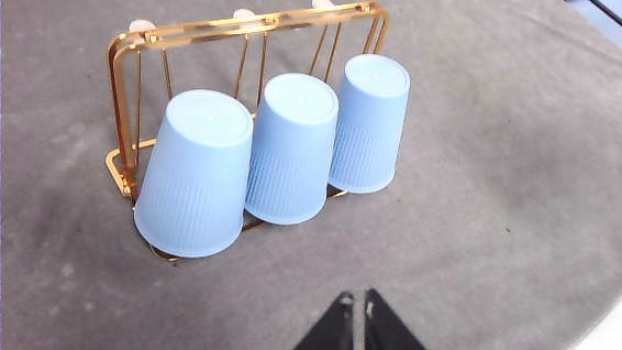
Prompt: What depth would a depth sensor at the camera report for the cup at [189, 210], in inches?
Response: About 13.9 inches.

Prompt: From end to end, how long is the cup at [189, 210], in inches?
Response: Maybe 5.1 inches.

